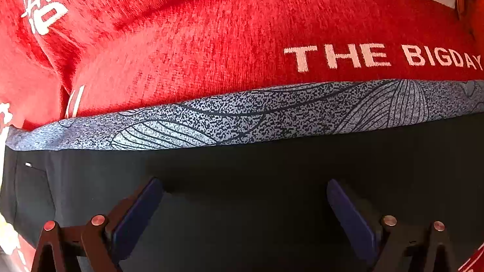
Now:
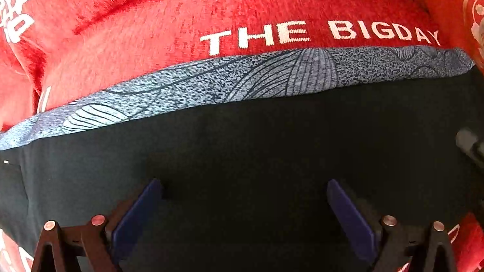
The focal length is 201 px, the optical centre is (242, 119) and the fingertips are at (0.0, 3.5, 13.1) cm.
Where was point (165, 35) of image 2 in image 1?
[240, 42]
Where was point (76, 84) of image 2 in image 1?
[122, 87]
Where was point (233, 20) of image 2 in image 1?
[316, 35]
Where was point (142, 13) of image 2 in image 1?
[202, 12]
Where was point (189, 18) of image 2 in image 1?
[266, 25]
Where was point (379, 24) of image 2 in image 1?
[439, 50]
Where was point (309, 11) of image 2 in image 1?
[384, 33]
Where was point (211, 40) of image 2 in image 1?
[297, 54]
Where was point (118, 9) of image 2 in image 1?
[172, 5]
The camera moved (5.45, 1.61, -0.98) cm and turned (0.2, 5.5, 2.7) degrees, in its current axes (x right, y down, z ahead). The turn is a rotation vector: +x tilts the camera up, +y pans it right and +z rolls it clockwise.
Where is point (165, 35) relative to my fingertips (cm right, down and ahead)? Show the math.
Same point in image 1: (240, 42)
Lens distortion: too large to triangulate
Estimated depth: about 17.4 cm
Right of the camera: about -7.5 cm
Down from the camera: about -8.2 cm
Offset = (right, down, depth) - fingertips = (-7.5, -8.2, 17.4) - (0.0, 3.5, 13.1) = (-7.5, -11.7, 4.3) cm
Would the fingertips close on that exact spot? no
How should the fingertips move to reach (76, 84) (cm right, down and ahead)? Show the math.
Same point in image 1: (122, 87)
Lens distortion: too large to triangulate
Estimated depth: about 17.6 cm
Right of the camera: about -19.8 cm
Down from the camera: about -4.2 cm
Offset = (right, down, depth) - fingertips = (-19.8, -4.2, 17.6) - (0.0, 3.5, 13.1) = (-19.8, -7.7, 4.5) cm
Would the fingertips close on that exact spot? no
